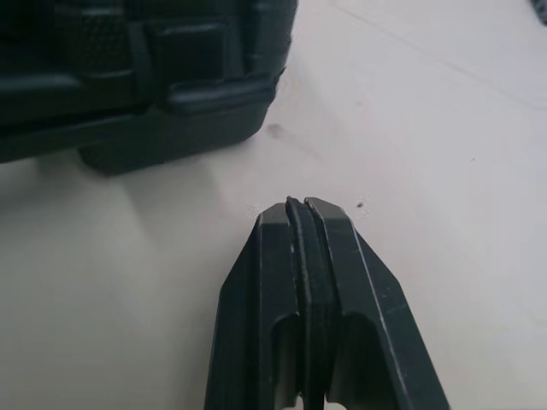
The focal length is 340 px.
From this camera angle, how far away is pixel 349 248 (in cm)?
6.7

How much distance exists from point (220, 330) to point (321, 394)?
0.071 ft

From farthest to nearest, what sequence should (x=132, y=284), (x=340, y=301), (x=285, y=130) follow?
(x=285, y=130) > (x=132, y=284) > (x=340, y=301)

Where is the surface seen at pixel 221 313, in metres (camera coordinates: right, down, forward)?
(-0.009, 0.019, 0.060)

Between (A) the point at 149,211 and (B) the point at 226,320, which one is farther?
(A) the point at 149,211

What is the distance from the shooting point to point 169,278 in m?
0.104

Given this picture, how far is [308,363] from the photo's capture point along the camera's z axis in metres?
0.059

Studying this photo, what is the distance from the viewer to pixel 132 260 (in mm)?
105

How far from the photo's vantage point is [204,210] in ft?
0.402

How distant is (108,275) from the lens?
10.1cm

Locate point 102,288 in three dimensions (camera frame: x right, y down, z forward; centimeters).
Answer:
(-5.0, 2.5, 9.9)

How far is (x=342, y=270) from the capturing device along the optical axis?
6.3 cm

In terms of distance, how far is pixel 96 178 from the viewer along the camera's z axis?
0.120m

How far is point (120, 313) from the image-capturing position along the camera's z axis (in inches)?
3.77

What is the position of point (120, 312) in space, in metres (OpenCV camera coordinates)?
(-0.043, 0.031, 0.096)

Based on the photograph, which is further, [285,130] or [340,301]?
[285,130]

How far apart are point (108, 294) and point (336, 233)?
70 millimetres

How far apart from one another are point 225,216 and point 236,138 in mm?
33

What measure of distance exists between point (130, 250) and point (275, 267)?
63mm

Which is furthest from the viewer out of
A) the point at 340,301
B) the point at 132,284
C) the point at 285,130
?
the point at 285,130

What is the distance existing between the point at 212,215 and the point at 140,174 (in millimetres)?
31
